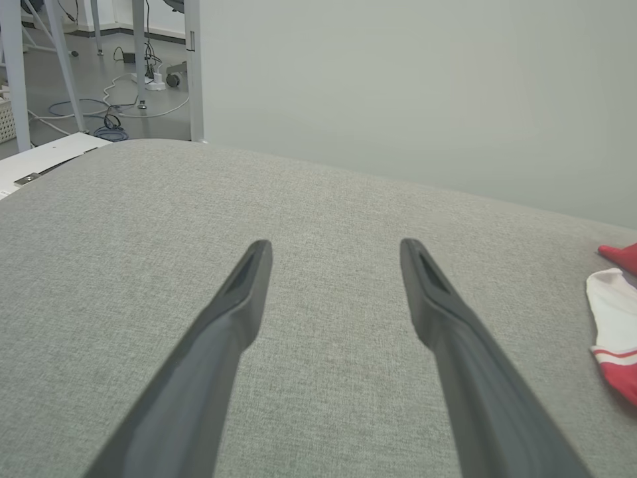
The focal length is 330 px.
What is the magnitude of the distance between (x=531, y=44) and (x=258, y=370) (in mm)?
647

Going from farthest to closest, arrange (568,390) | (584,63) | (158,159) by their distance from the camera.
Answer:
(584,63)
(158,159)
(568,390)

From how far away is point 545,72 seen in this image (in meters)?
0.54

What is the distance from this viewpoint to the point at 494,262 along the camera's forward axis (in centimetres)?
31.2

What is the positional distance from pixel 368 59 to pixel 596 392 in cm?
56.4

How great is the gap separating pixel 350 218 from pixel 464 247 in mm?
119

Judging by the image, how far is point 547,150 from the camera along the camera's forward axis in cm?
61.6

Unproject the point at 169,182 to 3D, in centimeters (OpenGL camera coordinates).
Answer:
(-16.0, 6.1, -34.5)

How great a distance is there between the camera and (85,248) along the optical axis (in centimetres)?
25.4

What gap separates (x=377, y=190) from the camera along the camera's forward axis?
401mm

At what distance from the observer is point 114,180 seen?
34.0 centimetres

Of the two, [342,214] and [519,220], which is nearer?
[342,214]

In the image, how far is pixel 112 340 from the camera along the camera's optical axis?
199 millimetres

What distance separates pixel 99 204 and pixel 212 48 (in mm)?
442

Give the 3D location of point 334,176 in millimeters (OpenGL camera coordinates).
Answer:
(20, 83, -421)

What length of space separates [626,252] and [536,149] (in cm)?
35.2

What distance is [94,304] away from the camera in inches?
8.50

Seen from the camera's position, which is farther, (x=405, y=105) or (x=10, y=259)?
(x=405, y=105)

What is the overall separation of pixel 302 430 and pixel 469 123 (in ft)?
2.02

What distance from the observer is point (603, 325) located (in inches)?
10.40

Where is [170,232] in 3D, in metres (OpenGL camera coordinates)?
(-0.128, 0.006, -0.280)

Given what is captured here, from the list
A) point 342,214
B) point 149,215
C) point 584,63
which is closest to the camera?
point 149,215

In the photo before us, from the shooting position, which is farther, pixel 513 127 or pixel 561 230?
pixel 513 127
